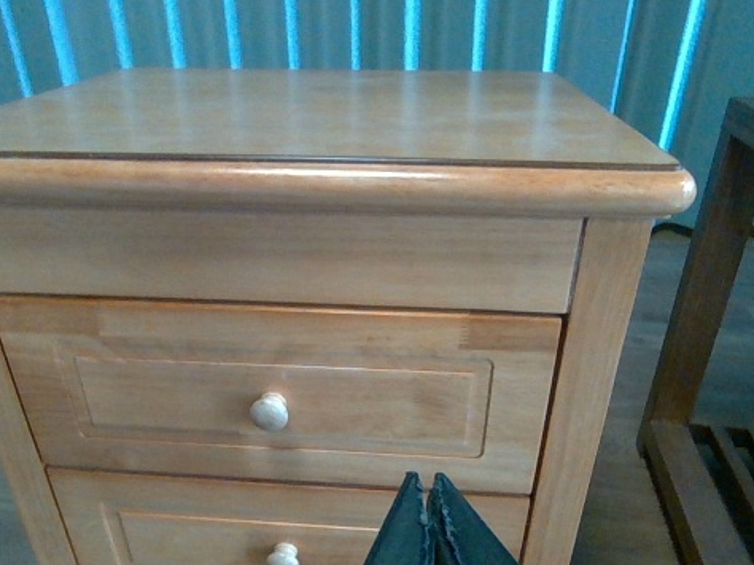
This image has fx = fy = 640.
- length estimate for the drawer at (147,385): 14.5 inches.
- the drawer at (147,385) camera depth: 17.2 inches.
